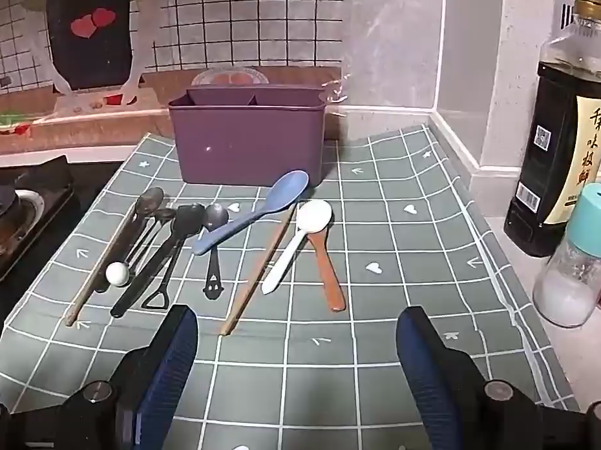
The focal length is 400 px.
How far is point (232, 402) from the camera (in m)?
0.241
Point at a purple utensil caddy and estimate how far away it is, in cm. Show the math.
Pixel: (234, 133)
Edge pixels: (174, 135), (323, 135)
Apparent size = 323 - 174 = 149 px
Actual size ≈ 18.1 cm
Depth = focal length * actual size / apparent size = 400 * 18.1 / 149 = 48.6 cm
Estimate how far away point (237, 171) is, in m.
0.482
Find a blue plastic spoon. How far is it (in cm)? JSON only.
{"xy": [288, 188], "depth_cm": 44.2}
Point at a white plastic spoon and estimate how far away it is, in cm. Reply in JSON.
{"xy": [316, 212], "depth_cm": 41.0}
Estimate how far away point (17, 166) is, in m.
0.564
